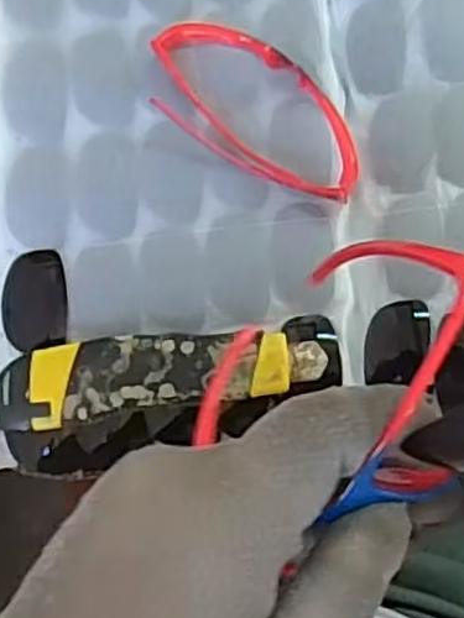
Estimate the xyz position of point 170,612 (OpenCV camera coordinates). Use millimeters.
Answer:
(-13, 67, 186)

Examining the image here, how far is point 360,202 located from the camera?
43.1cm

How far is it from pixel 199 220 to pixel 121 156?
0.06 m

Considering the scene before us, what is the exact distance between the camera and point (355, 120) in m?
0.44

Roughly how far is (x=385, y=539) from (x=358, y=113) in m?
0.28

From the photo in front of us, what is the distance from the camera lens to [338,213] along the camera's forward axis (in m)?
0.43

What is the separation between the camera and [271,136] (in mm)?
435

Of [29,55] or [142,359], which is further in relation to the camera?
[29,55]

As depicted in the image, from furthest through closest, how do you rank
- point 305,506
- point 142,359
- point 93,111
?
point 93,111 → point 142,359 → point 305,506

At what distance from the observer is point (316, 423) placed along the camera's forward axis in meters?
0.20

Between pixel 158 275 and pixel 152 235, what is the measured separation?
2.1 cm

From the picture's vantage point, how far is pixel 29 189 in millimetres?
443

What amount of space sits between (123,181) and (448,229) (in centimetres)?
17.4

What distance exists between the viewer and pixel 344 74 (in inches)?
17.54

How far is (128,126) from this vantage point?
44.4cm

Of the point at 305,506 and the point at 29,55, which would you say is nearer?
the point at 305,506

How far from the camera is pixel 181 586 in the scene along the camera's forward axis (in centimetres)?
18.5

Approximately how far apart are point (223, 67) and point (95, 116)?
0.07 m

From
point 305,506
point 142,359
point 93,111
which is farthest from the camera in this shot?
point 93,111

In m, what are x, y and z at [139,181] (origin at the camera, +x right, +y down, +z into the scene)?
(-0.048, -0.068, 0.438)

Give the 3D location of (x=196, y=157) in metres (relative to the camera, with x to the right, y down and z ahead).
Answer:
(-0.018, -0.080, 0.434)

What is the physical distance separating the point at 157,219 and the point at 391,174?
0.413 feet
